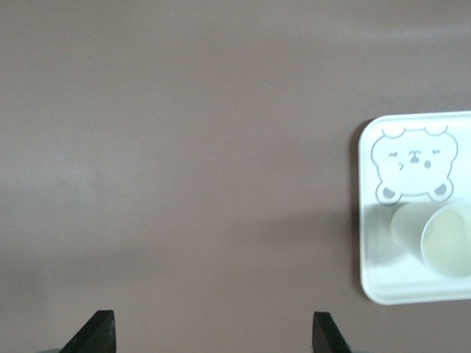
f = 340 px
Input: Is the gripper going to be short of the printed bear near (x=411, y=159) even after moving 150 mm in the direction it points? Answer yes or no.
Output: yes
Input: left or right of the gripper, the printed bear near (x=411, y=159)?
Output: right
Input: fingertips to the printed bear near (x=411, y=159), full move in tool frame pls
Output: 217 mm right / 92 mm up / 236 mm forward
